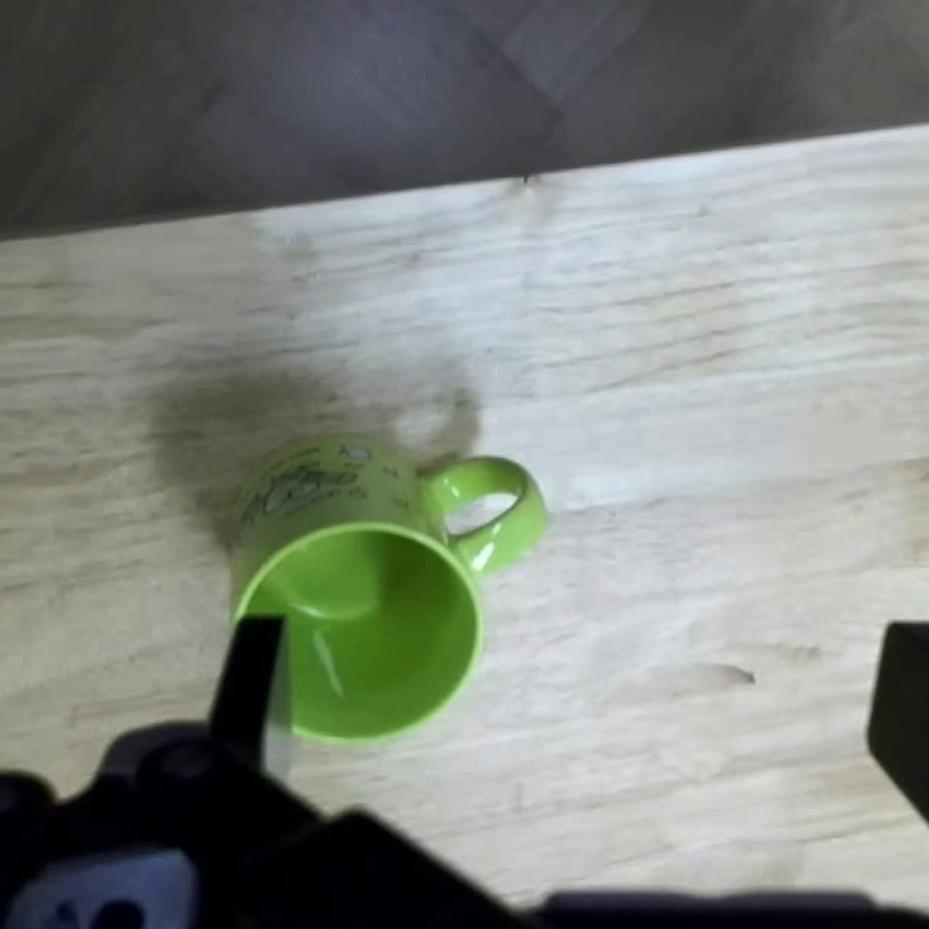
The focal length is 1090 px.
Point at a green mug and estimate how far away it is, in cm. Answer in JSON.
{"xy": [355, 564], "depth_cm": 45.4}
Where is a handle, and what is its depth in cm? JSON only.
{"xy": [480, 475], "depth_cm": 41.8}
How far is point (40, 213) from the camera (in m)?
1.034
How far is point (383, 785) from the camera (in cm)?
50.6
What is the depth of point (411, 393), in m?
0.433
